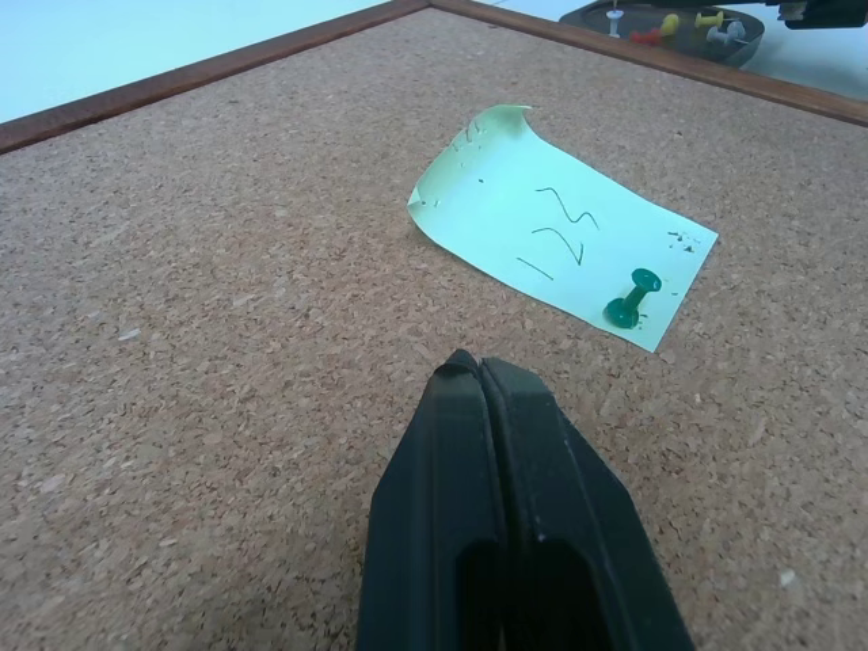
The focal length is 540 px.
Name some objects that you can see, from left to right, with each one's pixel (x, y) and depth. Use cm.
1. cork board: [224, 315]; 12.2 cm
2. green paper note: [529, 214]; 14.7 cm
3. green push pin: [621, 312]; 12.4 cm
4. red push pin: [654, 37]; 26.4 cm
5. yellow push pin: [670, 23]; 27.5 cm
6. yellow push pin: [701, 21]; 27.5 cm
7. white push pin: [738, 31]; 26.2 cm
8. dark round tray: [745, 50]; 26.0 cm

